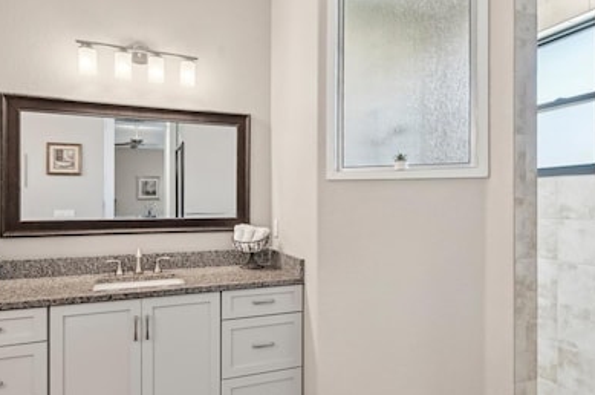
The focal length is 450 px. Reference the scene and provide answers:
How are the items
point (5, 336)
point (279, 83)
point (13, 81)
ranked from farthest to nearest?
point (279, 83) → point (13, 81) → point (5, 336)

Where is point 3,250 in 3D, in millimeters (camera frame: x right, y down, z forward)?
(-1607, 289, 2430)

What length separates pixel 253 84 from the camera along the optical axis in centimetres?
304

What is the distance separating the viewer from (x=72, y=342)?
2.04 m

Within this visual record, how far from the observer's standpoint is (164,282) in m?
2.41

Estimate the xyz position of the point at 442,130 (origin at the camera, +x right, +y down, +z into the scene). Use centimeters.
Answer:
(68, -31, 215)

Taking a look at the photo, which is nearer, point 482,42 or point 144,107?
point 482,42

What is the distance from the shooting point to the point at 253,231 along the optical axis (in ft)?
9.05

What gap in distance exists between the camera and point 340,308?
90.1 inches

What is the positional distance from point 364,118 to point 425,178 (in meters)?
0.46

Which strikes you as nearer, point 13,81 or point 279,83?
point 13,81

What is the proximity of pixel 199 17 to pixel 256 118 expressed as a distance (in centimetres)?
73

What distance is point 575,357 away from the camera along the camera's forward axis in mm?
2624

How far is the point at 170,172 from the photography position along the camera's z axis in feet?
9.30

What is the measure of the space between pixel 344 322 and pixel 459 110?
3.78 feet

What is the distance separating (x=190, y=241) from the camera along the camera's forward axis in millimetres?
2872

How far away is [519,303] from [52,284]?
2226mm

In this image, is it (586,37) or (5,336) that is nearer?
(5,336)

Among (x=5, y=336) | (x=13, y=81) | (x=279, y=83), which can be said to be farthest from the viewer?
(x=279, y=83)

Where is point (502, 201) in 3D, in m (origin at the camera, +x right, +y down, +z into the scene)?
(0.84, 0.02, 1.88)

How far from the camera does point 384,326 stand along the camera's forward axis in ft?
7.15

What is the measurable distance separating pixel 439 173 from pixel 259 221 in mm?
1363

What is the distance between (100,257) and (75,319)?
0.63 m
